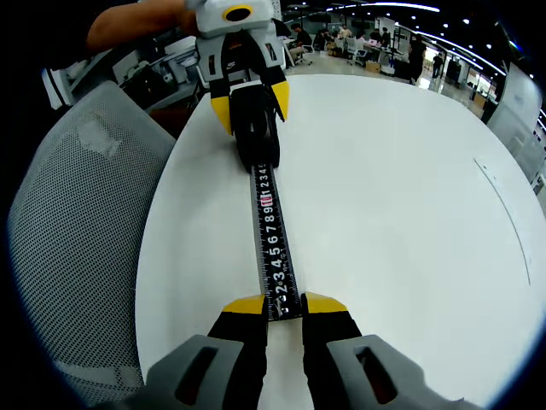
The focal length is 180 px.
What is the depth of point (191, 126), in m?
0.304
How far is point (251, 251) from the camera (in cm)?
15.1
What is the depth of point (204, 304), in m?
0.127
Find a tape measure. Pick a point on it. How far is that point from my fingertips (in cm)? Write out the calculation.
Where the fingertips would meet: at (284, 293), depth ≈ 12.5 cm
Tape measure: at (279, 288), depth ≈ 11.7 cm
Ahead = object depth - fingertip depth = 11.7 - 12.5 = -0.8 cm
Right of the fingertips ≈ -0.4 cm
Down from the fingertips ≈ -0.8 cm
Straight-line distance = sqrt(ahead^2 + right^2 + down^2) = sqrt((-0.8)^2 + (-0.4)^2 + (-0.8)^2) = 1.2 cm
